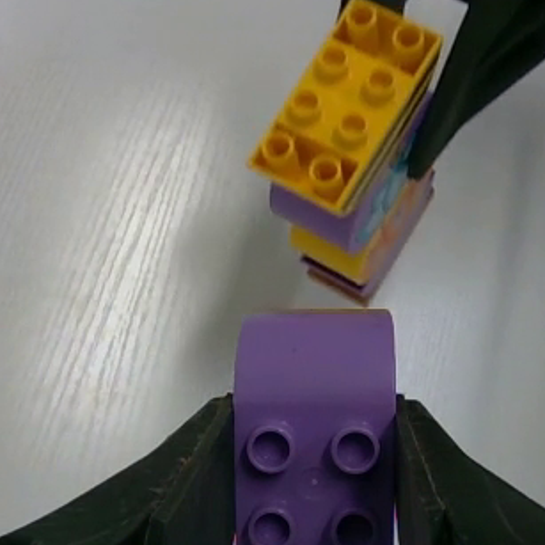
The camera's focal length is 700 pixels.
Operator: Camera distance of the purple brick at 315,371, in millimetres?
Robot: Estimated at 137 millimetres.
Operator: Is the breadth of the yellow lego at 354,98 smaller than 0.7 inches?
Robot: no
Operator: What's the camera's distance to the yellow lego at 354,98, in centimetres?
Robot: About 20.6 centimetres.
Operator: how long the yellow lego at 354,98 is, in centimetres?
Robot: Roughly 6.0 centimetres.
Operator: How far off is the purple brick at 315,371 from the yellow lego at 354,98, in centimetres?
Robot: Roughly 10.4 centimetres in a straight line.
